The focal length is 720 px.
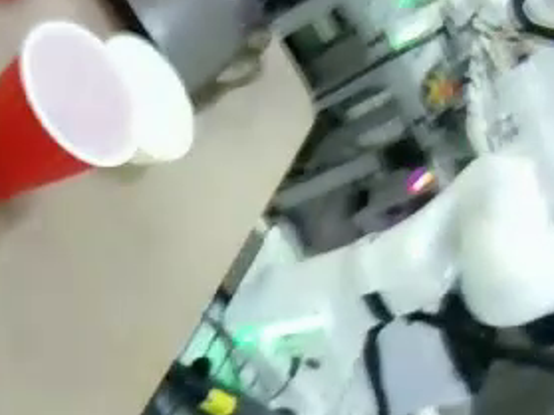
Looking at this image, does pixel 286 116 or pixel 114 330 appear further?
pixel 286 116

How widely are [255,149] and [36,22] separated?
0.999 ft

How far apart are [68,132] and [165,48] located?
29.0cm

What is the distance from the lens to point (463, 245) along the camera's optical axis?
838 mm

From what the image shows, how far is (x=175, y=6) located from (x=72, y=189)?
0.842 ft

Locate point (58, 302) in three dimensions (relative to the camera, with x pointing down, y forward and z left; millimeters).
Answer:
(65, 467, 146)

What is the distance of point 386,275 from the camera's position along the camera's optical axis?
88.3 cm

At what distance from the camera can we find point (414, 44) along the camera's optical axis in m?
2.239

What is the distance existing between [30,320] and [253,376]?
1.711ft

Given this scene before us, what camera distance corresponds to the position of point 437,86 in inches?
92.14

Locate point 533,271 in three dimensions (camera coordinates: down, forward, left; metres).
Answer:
(0.070, 0.778, -0.290)

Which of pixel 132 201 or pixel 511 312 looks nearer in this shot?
pixel 132 201

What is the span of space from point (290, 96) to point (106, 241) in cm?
43.0

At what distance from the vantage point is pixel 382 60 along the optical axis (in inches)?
85.67

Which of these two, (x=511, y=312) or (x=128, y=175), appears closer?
(x=128, y=175)

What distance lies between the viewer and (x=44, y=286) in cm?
46.2

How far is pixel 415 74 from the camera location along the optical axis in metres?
2.219

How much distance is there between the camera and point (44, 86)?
0.369 meters

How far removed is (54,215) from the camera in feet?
1.601

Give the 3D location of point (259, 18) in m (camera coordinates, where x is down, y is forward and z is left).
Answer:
(-0.216, 0.809, 0.017)

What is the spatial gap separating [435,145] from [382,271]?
1.734 meters
